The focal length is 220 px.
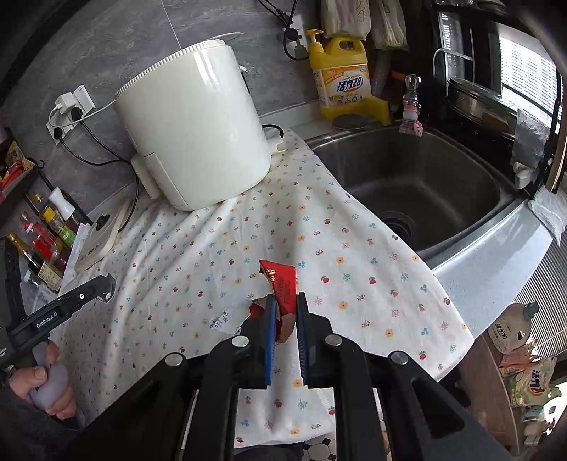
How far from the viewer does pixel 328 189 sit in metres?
0.272

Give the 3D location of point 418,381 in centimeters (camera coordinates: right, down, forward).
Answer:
(4.2, 4.4, 4.8)

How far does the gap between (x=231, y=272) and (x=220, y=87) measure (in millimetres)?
245

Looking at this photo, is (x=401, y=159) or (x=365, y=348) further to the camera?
(x=401, y=159)

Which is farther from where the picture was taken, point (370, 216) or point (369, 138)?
point (369, 138)

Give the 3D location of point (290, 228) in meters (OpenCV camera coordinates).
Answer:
(0.009, -0.018, 0.258)

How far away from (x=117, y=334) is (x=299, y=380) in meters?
0.270

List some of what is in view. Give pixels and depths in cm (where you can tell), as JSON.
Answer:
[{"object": "white paper scrap", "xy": [223, 319], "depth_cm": 22.0}, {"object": "counter stand condiment bottles", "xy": [43, 241]}, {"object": "yellow detergent bottle", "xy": [340, 75], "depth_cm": 37.8}, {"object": "red wrapper", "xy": [284, 284], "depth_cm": 12.7}, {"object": "wall socket", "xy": [85, 99]}, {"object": "steel sink", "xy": [425, 177], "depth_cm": 42.7}]

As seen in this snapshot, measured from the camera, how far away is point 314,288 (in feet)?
0.670

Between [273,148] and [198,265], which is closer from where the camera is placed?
[198,265]

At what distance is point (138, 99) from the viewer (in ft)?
0.639

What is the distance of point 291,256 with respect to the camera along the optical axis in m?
0.233

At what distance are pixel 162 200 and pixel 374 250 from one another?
1.384 ft

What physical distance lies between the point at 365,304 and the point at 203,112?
29.6cm

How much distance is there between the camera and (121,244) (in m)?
0.371

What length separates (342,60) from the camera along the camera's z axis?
353 millimetres

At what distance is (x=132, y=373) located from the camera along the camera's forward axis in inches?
7.60

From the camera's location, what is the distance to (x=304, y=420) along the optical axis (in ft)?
0.444
